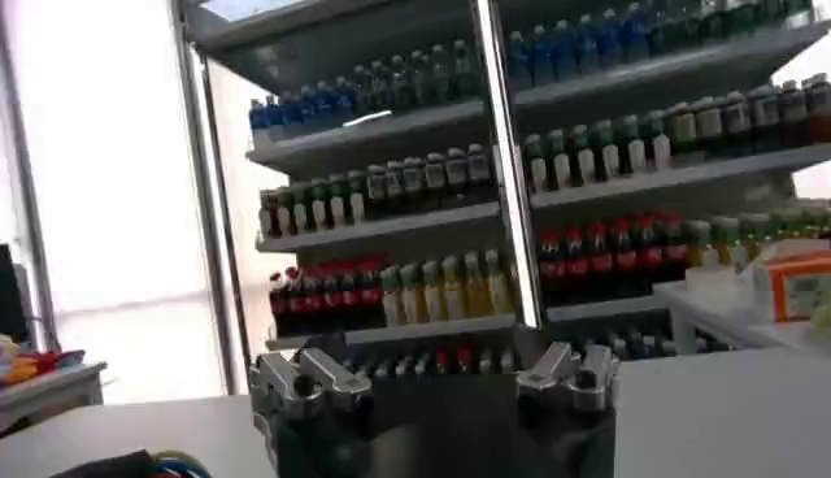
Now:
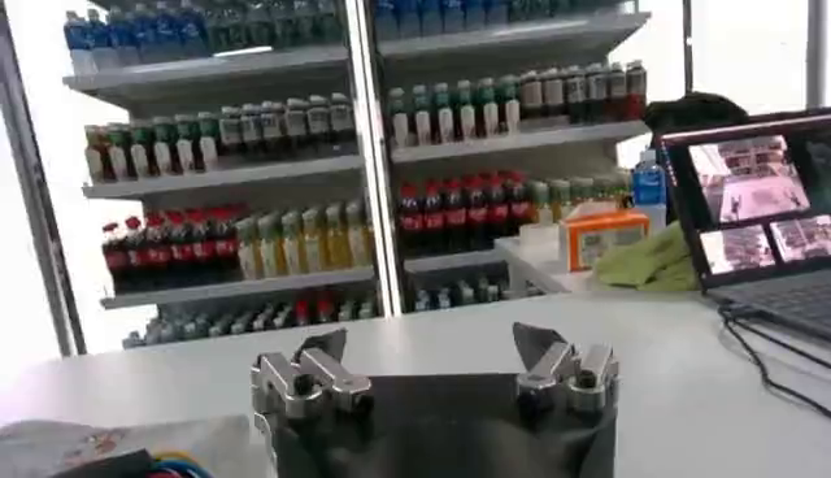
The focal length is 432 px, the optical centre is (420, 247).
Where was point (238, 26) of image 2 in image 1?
[384, 94]
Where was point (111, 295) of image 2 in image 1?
[274, 338]
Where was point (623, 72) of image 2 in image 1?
[800, 91]
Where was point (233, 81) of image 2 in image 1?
[378, 142]
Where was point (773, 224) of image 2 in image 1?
out of view
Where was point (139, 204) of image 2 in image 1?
[298, 256]
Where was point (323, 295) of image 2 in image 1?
[464, 343]
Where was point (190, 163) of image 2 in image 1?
[341, 217]
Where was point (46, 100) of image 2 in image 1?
[227, 172]
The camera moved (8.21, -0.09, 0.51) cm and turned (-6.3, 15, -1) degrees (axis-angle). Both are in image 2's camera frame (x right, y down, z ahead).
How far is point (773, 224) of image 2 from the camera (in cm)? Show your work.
Match in image 1: out of view, so can't triangulate
Depth by eye ≈ 59.6 cm
